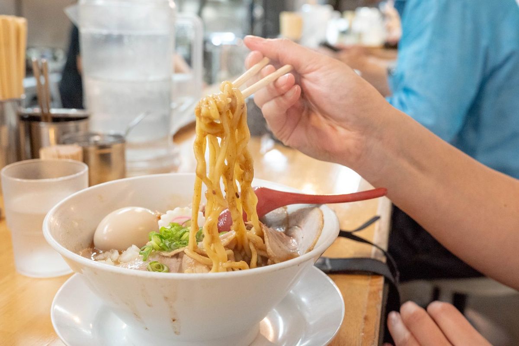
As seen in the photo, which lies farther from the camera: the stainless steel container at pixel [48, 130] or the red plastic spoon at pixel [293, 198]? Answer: the stainless steel container
